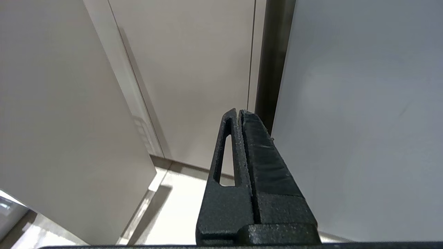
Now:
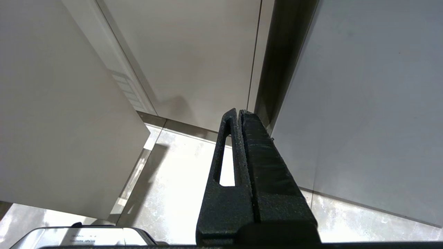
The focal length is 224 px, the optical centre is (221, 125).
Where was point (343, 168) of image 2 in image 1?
[331, 198]
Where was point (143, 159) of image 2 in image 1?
[147, 200]
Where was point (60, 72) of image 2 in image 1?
[97, 109]
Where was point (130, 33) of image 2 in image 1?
[151, 83]
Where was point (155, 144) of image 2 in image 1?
[160, 185]
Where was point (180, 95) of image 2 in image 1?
[187, 136]
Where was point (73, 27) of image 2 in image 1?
[111, 78]
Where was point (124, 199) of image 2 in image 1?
[126, 239]
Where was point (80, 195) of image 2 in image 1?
[90, 223]
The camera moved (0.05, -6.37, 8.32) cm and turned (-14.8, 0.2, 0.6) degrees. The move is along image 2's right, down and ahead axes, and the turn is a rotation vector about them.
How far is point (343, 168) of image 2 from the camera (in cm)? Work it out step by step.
In image 1: (331, 198)
Lens distortion: small
With the camera's turn undone = (331, 198) rotated by (14.8, -0.2, -0.6) degrees = (325, 137)
Disparity in y = 137 - 168 = -31 px
Pixels from centre = 137 - 125 = 12 px
Depth = (focal length × move down - pixels from centre × move ahead) / disparity = (224 × (-6.37) - 12 × 8.32) / (-31) = (-1426.88 - 99.84) / (-31) = -1526.72 / (-31) = 49.2 cm
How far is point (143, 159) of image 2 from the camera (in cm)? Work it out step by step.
In image 1: (147, 200)
Lens distortion: small
With the camera's turn undone = (147, 200) rotated by (14.8, -0.2, -0.6) degrees = (150, 140)
Disparity in y = 140 - 159 = -19 px
Pixels from centre = 140 - 125 = 15 px
Depth = (focal length × move down - pixels from centre × move ahead) / disparity = (224 × (-6.37) - 15 × 8.32) / (-19) = (-1426.88 - 124.8) / (-19) = -1551.68 / (-19) = 81.7 cm
